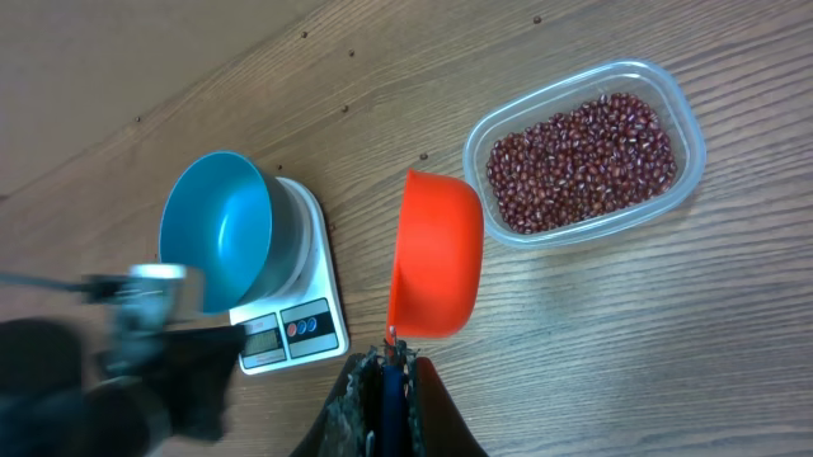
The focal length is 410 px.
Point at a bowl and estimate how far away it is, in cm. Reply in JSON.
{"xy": [637, 76], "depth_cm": 29.5}
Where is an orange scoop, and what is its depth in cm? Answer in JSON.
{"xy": [438, 243], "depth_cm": 11.0}
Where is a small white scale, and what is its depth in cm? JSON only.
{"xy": [292, 321], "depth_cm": 45.7}
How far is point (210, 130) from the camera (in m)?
0.597
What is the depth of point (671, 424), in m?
0.309
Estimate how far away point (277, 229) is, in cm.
38.5
